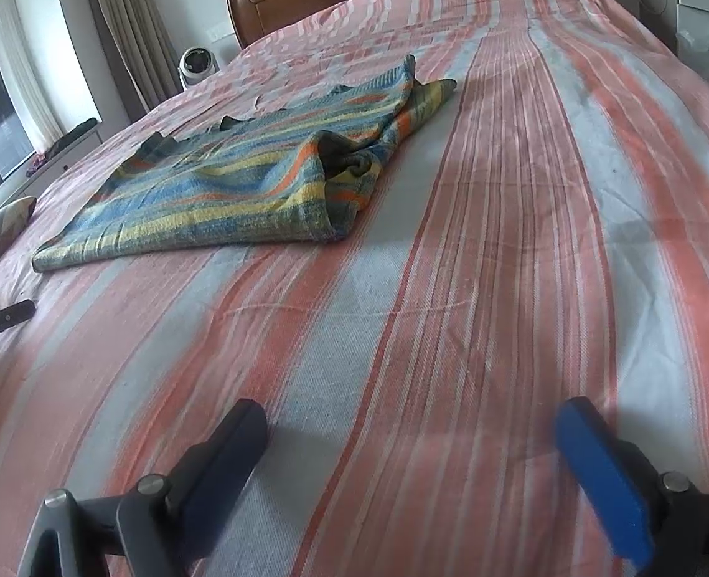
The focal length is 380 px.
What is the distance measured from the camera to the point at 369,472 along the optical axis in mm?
95

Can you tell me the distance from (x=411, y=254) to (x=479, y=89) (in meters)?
0.235

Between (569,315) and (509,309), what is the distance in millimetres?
21

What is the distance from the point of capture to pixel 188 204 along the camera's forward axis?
0.777 ft

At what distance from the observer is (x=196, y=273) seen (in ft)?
0.629

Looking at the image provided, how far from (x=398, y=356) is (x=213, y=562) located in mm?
88

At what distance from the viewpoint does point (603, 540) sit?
6.2 cm

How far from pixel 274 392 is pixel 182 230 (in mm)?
142

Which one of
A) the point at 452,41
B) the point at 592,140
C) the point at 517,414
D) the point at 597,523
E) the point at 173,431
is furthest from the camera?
the point at 452,41

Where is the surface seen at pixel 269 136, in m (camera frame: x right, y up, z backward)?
(-0.081, 0.137, -0.326)

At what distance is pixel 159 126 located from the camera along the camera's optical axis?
72.3 cm

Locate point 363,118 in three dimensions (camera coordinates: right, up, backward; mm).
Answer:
(4, 135, -284)

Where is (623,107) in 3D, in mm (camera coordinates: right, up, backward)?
(192, 137, -208)

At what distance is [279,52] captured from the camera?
3.890 ft

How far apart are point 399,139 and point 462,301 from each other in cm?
16.2

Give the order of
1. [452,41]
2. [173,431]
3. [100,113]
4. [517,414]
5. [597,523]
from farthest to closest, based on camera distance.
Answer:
[100,113], [452,41], [173,431], [517,414], [597,523]

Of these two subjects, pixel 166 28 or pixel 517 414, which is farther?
pixel 166 28

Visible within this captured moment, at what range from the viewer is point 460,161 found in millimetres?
212

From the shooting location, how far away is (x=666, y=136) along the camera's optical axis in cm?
17.2

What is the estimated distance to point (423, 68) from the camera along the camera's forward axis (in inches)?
16.30

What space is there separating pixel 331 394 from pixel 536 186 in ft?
0.468

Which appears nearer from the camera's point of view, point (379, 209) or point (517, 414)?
point (517, 414)

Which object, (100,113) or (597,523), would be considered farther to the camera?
(100,113)
